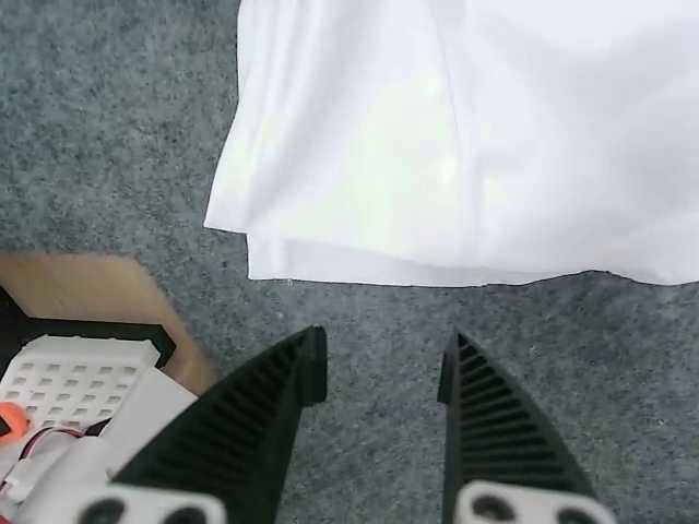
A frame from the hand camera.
Comparing point (202,479) and the brown board seen at (99,296), the smaller distance from the camera belongs to point (202,479).
Seen from the camera, point (312,194) lies at a depth of 20 centimetres.
Taking depth into account, the white shirt seen at (459,131) and the brown board seen at (99,296) are 17 centimetres apart.
Measured in 3D, the distance from point (346,334) to point (293,187) is 7 centimetres.
The distance between the lens and point (293,187) is 20 centimetres.
